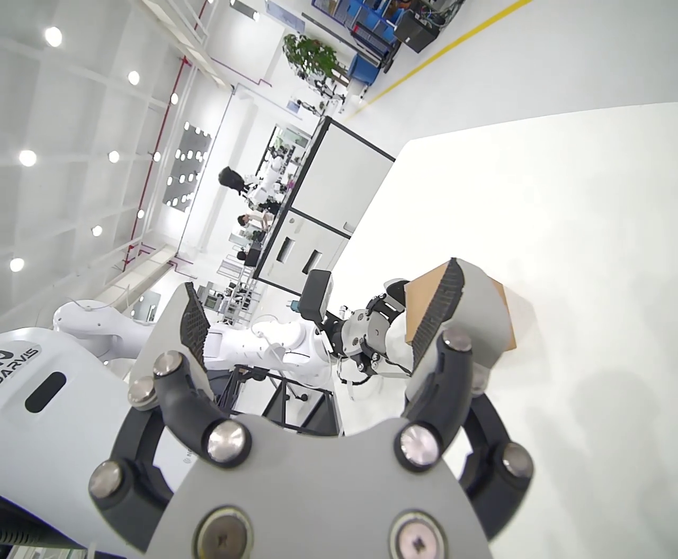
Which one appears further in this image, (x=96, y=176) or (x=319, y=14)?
(x=96, y=176)

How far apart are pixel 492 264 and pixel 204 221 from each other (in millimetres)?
6399

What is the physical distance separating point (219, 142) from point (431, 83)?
4.72 m

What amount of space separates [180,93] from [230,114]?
105.8 centimetres

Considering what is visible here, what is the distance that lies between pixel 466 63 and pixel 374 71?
2.52 meters

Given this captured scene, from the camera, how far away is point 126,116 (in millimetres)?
4156

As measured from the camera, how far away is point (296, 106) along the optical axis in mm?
5258

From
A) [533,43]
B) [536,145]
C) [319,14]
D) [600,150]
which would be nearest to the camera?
[600,150]

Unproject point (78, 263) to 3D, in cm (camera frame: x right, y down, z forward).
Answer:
(-455.7, -6.1, 435.4)

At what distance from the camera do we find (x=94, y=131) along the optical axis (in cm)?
370.8

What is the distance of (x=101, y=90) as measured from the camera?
139.09 inches

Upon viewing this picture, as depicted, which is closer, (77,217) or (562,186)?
(562,186)

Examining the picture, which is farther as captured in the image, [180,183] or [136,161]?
[180,183]

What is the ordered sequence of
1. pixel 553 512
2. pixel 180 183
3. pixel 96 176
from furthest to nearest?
pixel 180 183
pixel 96 176
pixel 553 512

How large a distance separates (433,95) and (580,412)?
251.3cm

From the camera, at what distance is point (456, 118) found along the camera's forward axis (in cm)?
163.4

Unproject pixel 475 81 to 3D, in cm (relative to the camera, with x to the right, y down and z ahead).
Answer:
(96.5, -123.7, 160.7)

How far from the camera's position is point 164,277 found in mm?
5631

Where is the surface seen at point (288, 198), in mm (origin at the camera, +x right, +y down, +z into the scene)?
(-171, -271, 1002)

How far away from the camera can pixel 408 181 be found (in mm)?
634

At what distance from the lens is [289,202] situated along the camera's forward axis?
1007 mm

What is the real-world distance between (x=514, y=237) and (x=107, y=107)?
565.9 centimetres

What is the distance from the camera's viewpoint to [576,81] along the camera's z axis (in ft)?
3.16
